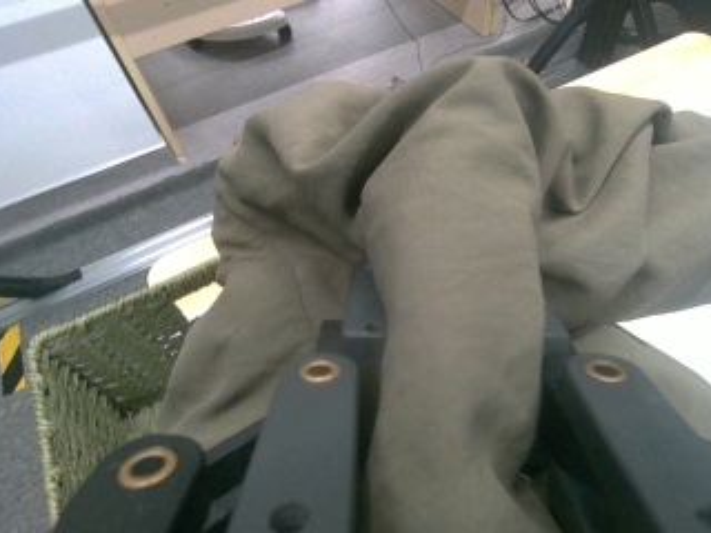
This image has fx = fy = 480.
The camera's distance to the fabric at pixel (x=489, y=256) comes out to 78 millimetres.
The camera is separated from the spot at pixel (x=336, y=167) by 105 millimetres.
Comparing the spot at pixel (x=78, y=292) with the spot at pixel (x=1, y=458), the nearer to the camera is the spot at pixel (x=1, y=458).
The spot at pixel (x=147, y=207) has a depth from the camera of 1382 millimetres.
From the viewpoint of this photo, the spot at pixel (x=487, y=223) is 80 millimetres away.
